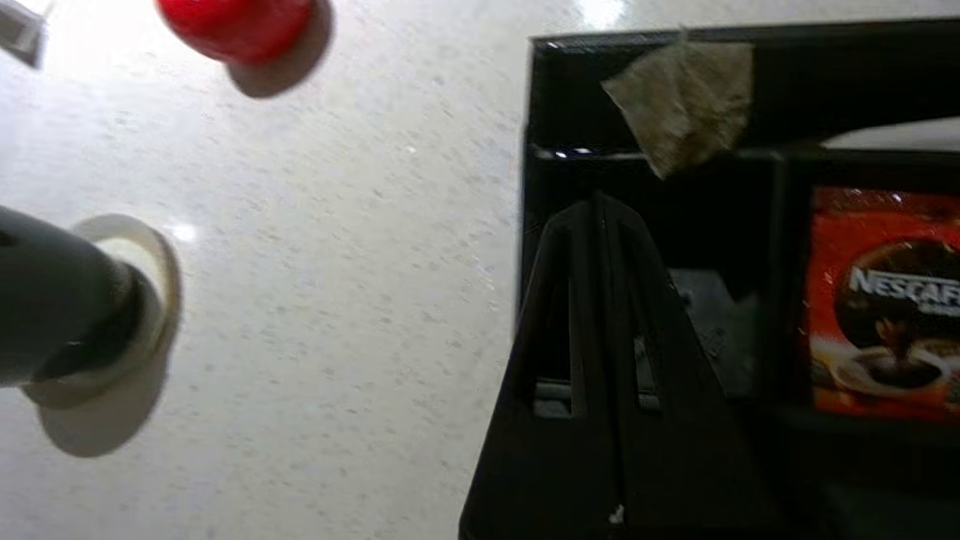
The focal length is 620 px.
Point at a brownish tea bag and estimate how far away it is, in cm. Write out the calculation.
Pixel: (685, 103)
Endpoints: (633, 135), (752, 63)
Size in the image = √((752 − 633)² + (135 − 63)²) = 139 px
Actual size ≈ 4.0 cm
Distance = focal length × actual size ÷ size in the image = 620 × 4.0 ÷ 139 = 17.8 cm
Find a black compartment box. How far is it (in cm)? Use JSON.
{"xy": [791, 41], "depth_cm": 18.3}
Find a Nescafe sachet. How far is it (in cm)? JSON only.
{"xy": [917, 301], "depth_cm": 19.8}
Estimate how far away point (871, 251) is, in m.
0.201
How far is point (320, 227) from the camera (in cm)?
31.9
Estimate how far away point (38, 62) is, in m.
0.425
